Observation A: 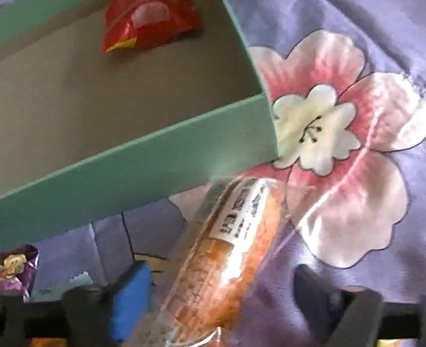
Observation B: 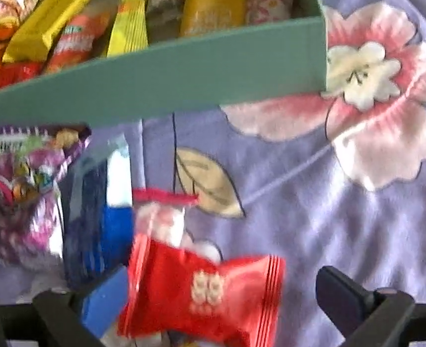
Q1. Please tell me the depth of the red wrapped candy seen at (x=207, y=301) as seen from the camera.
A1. approximately 16.1 cm

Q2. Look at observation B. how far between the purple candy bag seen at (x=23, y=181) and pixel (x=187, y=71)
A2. approximately 12.2 cm

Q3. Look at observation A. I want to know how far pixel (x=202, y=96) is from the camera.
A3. approximately 24.4 cm

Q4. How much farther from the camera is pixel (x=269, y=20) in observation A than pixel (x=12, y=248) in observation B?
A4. 7.5 cm

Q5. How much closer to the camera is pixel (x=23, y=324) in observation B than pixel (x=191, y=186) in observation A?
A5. 13.4 cm

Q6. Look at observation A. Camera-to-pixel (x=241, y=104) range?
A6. approximately 16.8 cm

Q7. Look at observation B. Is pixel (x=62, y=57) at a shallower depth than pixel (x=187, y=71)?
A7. no

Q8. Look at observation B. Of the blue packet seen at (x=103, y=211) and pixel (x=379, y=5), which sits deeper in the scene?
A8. pixel (x=379, y=5)

